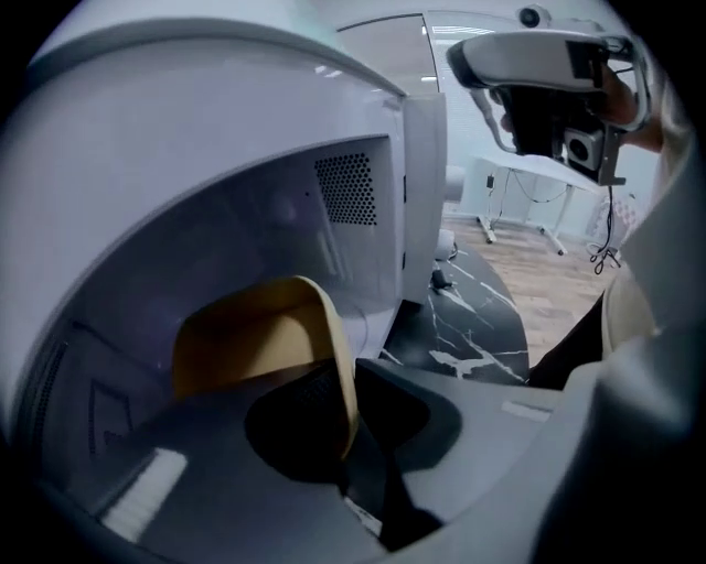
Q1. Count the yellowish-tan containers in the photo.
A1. Just one.

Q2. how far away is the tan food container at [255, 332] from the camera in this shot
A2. 14.1 centimeters

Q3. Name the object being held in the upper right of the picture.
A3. It is a white and black handheld device with cameras mounted on it.

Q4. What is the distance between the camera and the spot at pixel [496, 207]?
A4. 144.7 centimeters

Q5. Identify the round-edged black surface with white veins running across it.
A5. It is a tabletop with a black marble pattern.

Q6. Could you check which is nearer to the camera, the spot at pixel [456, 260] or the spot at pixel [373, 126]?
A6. the spot at pixel [373, 126]

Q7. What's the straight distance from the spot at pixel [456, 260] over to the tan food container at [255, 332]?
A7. 35.8 centimeters

